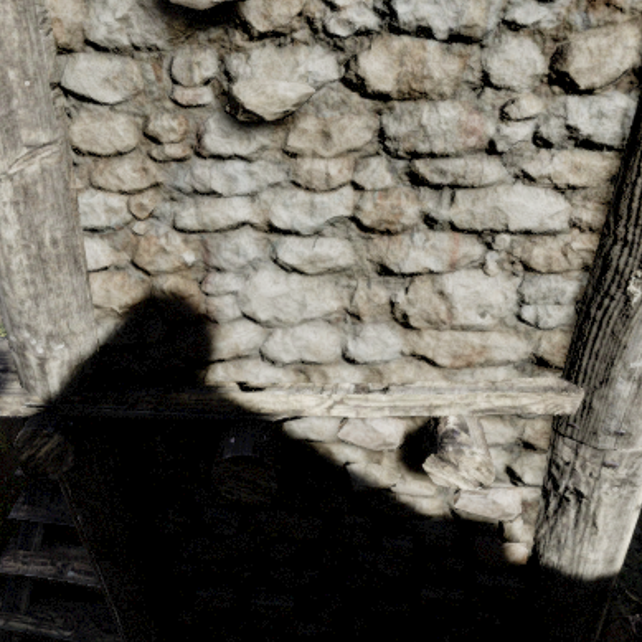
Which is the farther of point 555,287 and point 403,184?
point 555,287

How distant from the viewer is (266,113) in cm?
181

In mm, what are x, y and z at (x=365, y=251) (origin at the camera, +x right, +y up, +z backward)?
(180, 300, -2220)

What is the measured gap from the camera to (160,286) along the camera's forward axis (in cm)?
234

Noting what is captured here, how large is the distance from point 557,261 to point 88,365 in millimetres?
2163

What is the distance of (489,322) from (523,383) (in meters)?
0.34

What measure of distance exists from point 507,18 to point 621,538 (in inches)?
100

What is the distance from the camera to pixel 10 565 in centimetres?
602

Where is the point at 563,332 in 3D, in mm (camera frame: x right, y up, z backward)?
(1021, -32, -2384)

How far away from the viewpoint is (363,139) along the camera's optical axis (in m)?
1.97

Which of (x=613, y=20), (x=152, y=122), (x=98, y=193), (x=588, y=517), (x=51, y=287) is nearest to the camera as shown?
(x=613, y=20)

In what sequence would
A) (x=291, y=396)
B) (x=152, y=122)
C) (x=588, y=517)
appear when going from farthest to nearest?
(x=588, y=517) > (x=291, y=396) > (x=152, y=122)

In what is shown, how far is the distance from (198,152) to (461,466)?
1.81 meters

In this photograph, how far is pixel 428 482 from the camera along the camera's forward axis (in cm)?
293

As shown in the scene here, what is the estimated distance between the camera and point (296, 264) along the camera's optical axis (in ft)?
7.43

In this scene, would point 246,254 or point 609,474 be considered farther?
point 609,474

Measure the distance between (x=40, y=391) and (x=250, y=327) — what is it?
112 cm

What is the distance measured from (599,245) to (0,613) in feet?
22.8

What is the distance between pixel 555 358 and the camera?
246 centimetres

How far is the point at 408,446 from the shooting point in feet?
9.17

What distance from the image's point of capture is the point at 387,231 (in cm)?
217

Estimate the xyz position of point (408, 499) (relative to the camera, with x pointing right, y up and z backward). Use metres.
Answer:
(0.45, -0.93, -3.02)

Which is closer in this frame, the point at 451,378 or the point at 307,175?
the point at 307,175
